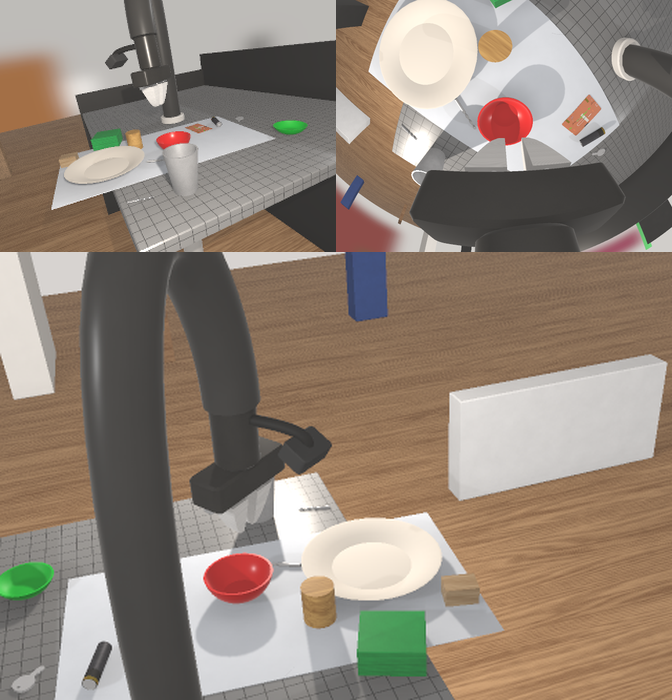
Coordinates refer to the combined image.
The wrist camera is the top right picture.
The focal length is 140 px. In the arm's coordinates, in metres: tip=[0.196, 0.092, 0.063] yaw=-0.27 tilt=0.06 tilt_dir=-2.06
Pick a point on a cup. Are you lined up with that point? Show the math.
Cup: at (429, 164)
Going straight down, the gripper lands at: (508, 100)
Offset right in the picture ≈ -0.164 m
Offset up in the picture ≈ -0.111 m
Picture right, in the arm's axes = (cos(yaw), sin(yaw)) = (cos(-0.27), sin(-0.27)) = (0.964, -0.267)
Picture up, in the arm's axes = (-sin(yaw), cos(yaw)) = (0.267, 0.964)
Move = offset right × picture right + offset up × picture up = -0.164 × (0.964, -0.267) + (-0.111) × (0.267, 0.964) = (-0.188, -0.063) m
New position = tip + move = (0.196, 0.092) + (-0.188, -0.063) = (0.008, 0.029) m
Distance to move = √((-0.188)² + (-0.063)²) = 0.198 m
Lined up (within 0.02 m)? 0.198 ≥ 0.02, so no
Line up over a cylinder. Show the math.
Cylinder: at (495, 46)
Going straight down, the gripper lands at: (508, 100)
Offset right in the picture ≈ -0.019 m
Offset up in the picture ≈ 0.093 m
Picture right, in the arm's axes = (cos(yaw), sin(yaw)) = (cos(-0.27), sin(-0.27)) = (0.964, -0.267)
Picture up, in the arm's axes = (-sin(yaw), cos(yaw)) = (0.267, 0.964)
Move = offset right × picture right + offset up × picture up = -0.019 × (0.964, -0.267) + 0.093 × (0.267, 0.964) = (0.007, 0.095) m
New position = tip + move = (0.196, 0.092) + (0.007, 0.095) = (0.203, 0.187) m
Distance to move = √(0.007² + 0.095²) = 0.095 m
Lined up before moving (within 0.02 m)? 0.095 ≥ 0.02, so no
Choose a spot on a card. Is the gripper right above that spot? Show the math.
Card: at (581, 115)
Going straight down, the gripper lands at: (508, 100)
Offset right in the picture ≈ 0.156 m
Offset up in the picture ≈ -0.034 m
Picture right, in the arm's axes = (cos(yaw), sin(yaw)) = (cos(-0.27), sin(-0.27)) = (0.964, -0.267)
Picture up, in the arm's axes = (-sin(yaw), cos(yaw)) = (0.267, 0.964)
Move = offset right × picture right + offset up × picture up = 0.156 × (0.964, -0.267) + (-0.034) × (0.267, 0.964) = (0.141, -0.074) m
New position = tip + move = (0.196, 0.092) + (0.141, -0.074) = (0.337, 0.018) m
Distance to move = √(0.141² + (-0.074)²) = 0.159 m
Lined up (within 0.02 m)? 0.159 ≥ 0.02, so no
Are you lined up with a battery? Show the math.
Battery: at (592, 136)
Going straight down, the gripper lands at: (508, 100)
Offset right in the picture ≈ 0.193 m
Offset up in the picture ≈ -0.080 m
Picture right, in the arm's axes = (cos(yaw), sin(yaw)) = (cos(-0.27), sin(-0.27)) = (0.964, -0.267)
Picture up, in the arm's axes = (-sin(yaw), cos(yaw)) = (0.267, 0.964)
Move = offset right × picture right + offset up × picture up = 0.193 × (0.964, -0.267) + (-0.080) × (0.267, 0.964) = (0.165, -0.129) m
New position = tip + move = (0.196, 0.092) + (0.165, -0.129) = (0.361, -0.037) m
Distance to move = √(0.165² + (-0.129)²) = 0.209 m
Lined up (within 0.02 m)? 0.209 ≥ 0.02, so no
